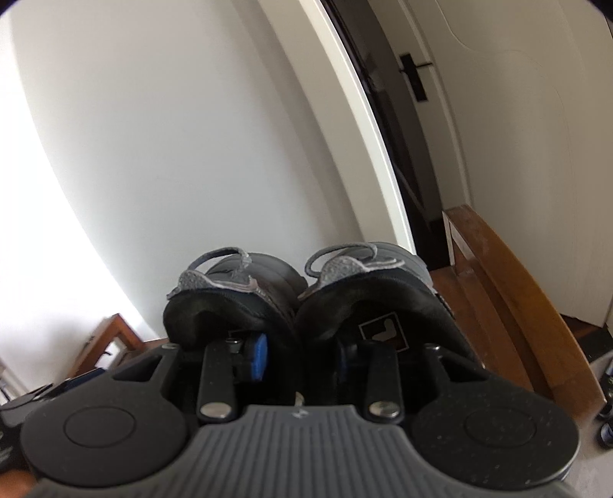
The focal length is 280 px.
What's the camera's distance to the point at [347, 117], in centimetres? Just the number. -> 33.8
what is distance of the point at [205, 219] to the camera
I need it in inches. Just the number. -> 19.4
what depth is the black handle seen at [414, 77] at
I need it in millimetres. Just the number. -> 913
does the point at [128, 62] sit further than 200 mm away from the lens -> Yes
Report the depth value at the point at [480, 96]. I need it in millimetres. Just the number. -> 732
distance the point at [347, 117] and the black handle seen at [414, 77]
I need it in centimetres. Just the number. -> 88.0
